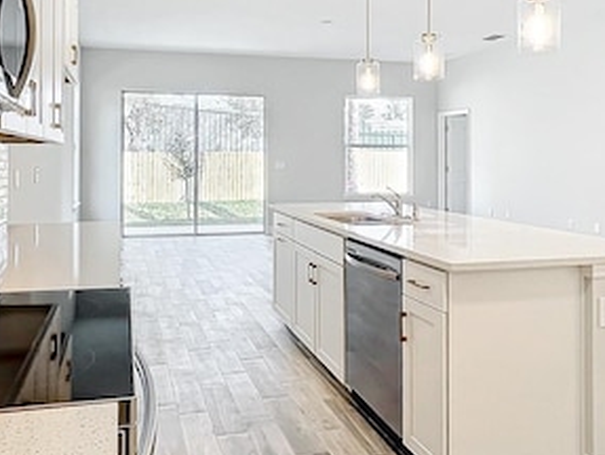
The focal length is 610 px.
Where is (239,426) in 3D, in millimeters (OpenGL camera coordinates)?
(-295, -881, -2849)

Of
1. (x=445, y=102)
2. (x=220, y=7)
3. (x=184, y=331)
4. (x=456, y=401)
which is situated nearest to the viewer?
(x=456, y=401)

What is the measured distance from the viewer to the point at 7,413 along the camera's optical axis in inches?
35.3

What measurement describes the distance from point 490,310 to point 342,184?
7.48 meters

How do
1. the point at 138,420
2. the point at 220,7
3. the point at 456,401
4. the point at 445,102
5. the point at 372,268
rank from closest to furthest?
the point at 138,420 < the point at 456,401 < the point at 372,268 < the point at 220,7 < the point at 445,102

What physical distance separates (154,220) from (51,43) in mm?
6517

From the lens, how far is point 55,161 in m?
4.64

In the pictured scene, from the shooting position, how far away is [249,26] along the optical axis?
6.79 meters

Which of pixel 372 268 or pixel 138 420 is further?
pixel 372 268

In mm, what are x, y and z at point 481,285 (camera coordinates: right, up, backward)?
(616, -189, -2208)

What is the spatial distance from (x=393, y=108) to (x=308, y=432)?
7.82 meters

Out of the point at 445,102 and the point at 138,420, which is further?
the point at 445,102

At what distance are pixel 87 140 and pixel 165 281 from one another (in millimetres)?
3319

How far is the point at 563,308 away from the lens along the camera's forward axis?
7.64 ft

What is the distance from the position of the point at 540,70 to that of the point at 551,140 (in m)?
0.89

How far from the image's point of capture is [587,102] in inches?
276

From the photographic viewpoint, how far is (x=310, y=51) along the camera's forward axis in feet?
28.0

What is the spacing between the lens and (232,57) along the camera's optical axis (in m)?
8.77

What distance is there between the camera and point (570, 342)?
2.35 meters

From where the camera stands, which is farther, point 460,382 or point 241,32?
point 241,32

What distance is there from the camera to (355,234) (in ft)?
9.47

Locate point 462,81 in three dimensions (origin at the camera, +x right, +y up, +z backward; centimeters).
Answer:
(243, 228, -936)

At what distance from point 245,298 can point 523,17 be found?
3.34 meters
